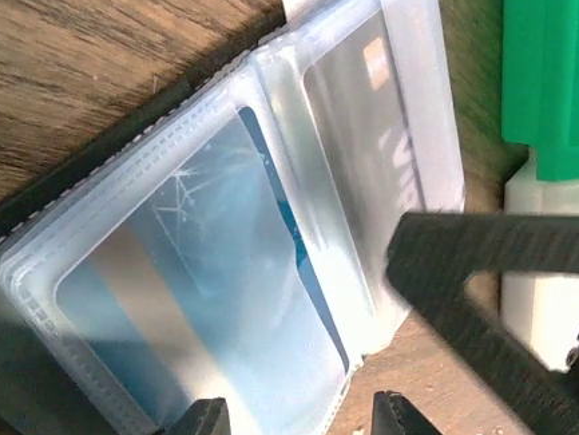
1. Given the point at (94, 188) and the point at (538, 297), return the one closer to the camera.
The point at (94, 188)
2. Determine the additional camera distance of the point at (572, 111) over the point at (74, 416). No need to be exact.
Around 128 millimetres
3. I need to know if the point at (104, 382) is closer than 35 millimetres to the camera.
Nope
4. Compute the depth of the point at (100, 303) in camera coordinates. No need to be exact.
Around 81 millimetres
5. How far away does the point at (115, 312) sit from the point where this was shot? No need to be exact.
Around 83 millimetres
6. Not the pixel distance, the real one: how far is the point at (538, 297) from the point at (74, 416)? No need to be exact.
Around 225 millimetres
